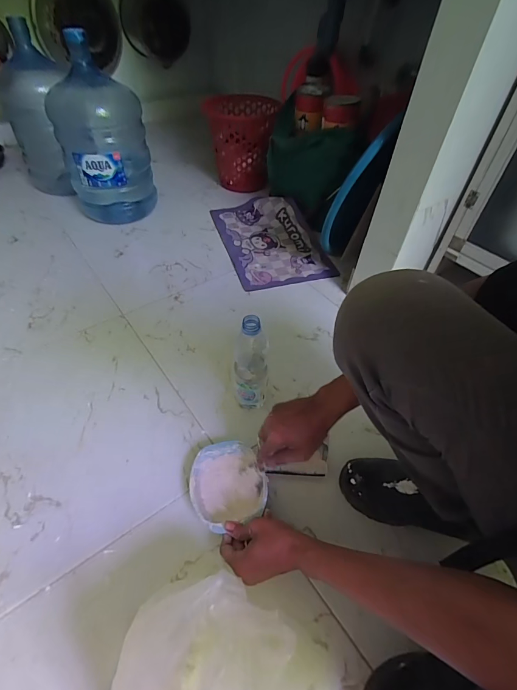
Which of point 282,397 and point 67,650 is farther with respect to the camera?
point 282,397

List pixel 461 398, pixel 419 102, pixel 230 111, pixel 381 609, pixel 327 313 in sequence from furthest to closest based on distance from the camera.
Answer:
pixel 230 111 → pixel 327 313 → pixel 419 102 → pixel 381 609 → pixel 461 398

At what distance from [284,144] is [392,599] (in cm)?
112.2

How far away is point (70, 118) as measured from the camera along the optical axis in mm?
926

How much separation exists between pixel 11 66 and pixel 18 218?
454mm

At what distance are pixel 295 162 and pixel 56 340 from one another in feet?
2.827

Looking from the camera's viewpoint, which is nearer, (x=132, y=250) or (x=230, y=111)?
(x=132, y=250)

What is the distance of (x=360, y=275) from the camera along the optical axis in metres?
0.880

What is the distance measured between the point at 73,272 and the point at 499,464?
1059 millimetres

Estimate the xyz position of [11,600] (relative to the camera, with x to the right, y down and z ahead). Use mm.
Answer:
(-351, 363, 485)

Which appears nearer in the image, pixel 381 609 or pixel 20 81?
pixel 381 609

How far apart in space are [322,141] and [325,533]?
3.380 feet

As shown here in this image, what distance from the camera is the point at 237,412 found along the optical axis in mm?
718

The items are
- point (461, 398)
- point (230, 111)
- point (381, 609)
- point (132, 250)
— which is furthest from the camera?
point (230, 111)

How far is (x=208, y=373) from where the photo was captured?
2.533ft

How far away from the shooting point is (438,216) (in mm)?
779

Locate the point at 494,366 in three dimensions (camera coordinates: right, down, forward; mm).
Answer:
(195, 18, 282)

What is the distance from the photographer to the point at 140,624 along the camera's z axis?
1.349 feet

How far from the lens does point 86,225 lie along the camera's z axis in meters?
1.156

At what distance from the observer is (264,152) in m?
1.228

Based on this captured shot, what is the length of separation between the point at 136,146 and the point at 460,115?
89.3cm

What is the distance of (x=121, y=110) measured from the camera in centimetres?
99.0

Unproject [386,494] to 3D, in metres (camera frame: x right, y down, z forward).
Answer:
(0.209, 0.244, 0.559)
